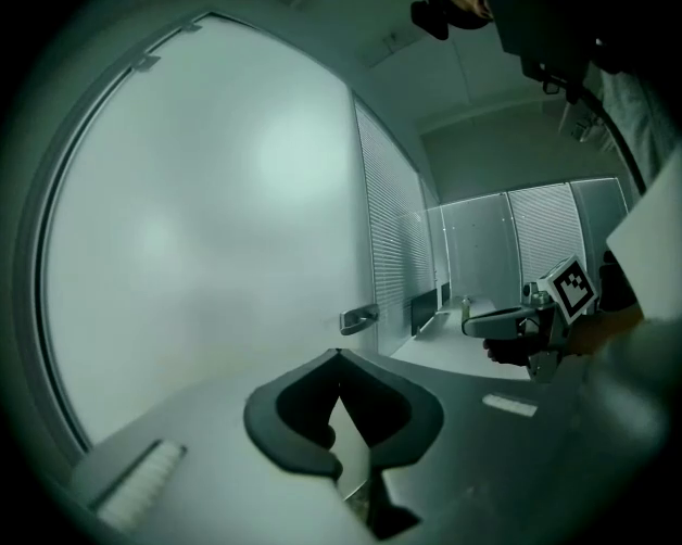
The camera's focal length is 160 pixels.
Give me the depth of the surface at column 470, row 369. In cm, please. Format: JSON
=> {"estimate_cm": 47.9}
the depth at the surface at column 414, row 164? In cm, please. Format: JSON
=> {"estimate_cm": 149.0}
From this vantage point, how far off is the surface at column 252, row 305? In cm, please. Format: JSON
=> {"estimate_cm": 31.2}
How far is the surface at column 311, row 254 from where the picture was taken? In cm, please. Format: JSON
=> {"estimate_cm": 43.5}
